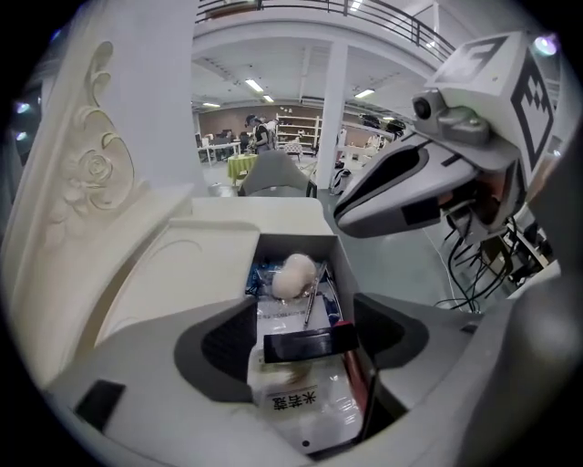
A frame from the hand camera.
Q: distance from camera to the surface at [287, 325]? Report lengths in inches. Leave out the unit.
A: 5.1
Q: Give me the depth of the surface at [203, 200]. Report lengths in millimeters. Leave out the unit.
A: 367
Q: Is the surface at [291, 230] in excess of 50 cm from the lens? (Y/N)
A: N
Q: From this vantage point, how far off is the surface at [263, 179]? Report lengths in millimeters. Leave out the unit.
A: 923
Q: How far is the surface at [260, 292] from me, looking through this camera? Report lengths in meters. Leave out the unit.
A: 0.143
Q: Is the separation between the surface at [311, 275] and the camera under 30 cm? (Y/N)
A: Y
